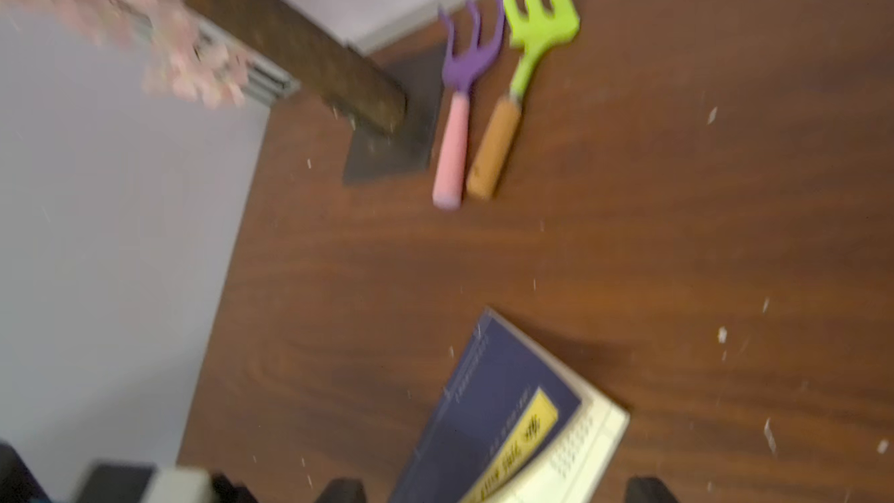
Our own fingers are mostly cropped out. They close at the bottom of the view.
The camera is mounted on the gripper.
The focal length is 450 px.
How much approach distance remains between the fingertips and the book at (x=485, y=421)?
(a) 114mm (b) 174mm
(b) 174mm
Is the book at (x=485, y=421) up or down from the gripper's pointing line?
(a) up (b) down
(b) down
